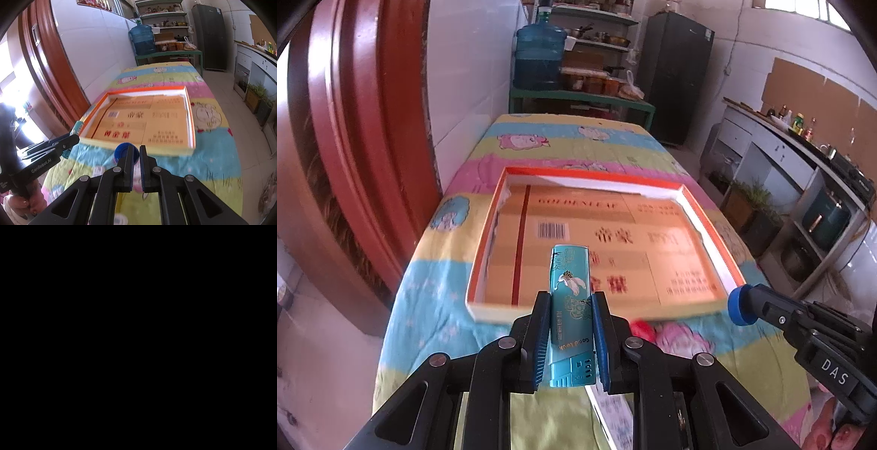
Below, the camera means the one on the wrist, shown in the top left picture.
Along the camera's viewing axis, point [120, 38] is 73.3 cm out.
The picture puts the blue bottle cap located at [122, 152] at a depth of 12.7 cm.
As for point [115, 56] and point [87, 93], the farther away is point [115, 56].
